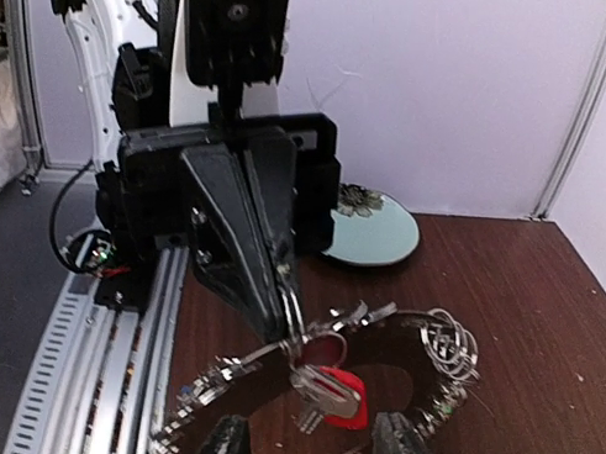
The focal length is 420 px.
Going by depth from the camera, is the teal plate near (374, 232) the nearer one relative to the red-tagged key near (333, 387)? No
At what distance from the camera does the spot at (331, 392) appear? Its depth is about 127 millimetres.
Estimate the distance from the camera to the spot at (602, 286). Looks like 619 millimetres.
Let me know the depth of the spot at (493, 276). Around 605 millimetres.
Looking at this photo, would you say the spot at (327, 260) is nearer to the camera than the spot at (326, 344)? No
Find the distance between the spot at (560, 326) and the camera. 535 millimetres, roughly.
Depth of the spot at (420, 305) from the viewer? Roughly 544 millimetres from the viewpoint.
